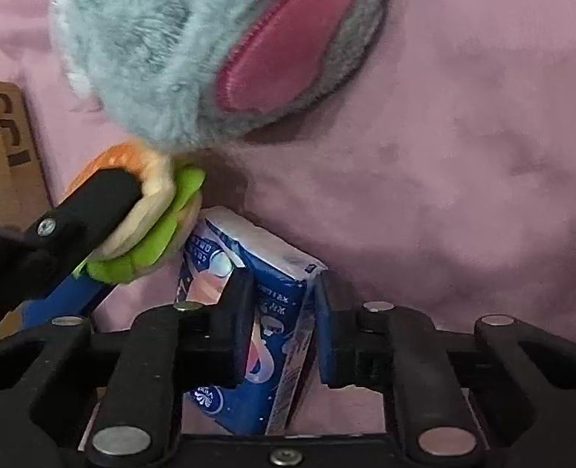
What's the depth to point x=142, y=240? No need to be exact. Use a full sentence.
From the viewpoint of this photo, point x=142, y=240 is 0.17 m away.
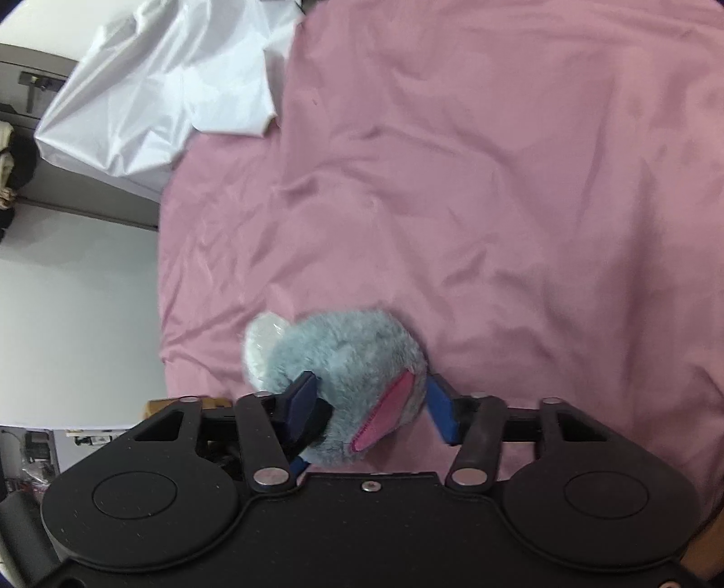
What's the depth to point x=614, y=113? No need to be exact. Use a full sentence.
From the viewpoint of this photo, point x=614, y=113 is 0.12 m away.
